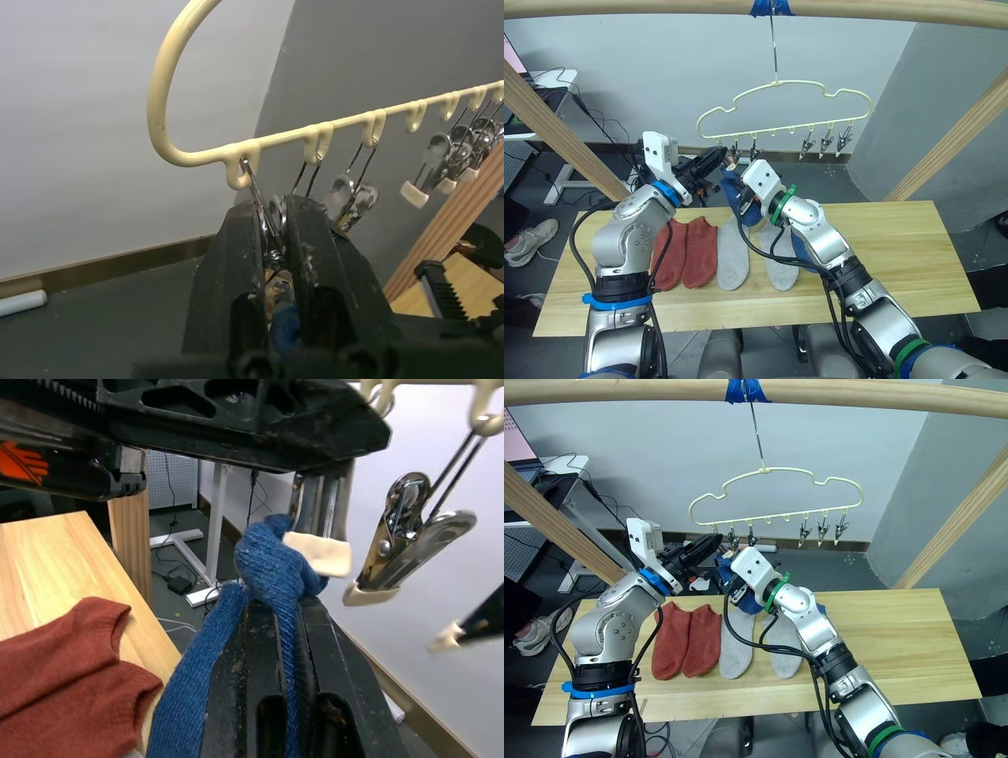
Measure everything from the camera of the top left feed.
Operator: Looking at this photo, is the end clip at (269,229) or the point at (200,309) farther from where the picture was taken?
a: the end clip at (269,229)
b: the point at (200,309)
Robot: a
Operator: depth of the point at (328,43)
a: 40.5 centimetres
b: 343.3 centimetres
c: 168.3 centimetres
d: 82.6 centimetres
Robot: d
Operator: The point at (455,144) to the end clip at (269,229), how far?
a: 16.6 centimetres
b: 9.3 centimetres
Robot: a
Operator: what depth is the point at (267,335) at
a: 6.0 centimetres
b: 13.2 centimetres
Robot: a
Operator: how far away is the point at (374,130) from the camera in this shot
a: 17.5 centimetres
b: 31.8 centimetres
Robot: a
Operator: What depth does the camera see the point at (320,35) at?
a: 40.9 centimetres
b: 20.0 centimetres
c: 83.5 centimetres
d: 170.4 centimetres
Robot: c
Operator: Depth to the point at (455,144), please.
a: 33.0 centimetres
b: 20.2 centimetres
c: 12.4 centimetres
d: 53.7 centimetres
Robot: b
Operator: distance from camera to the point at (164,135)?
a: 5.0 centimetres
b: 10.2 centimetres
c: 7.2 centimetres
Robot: b
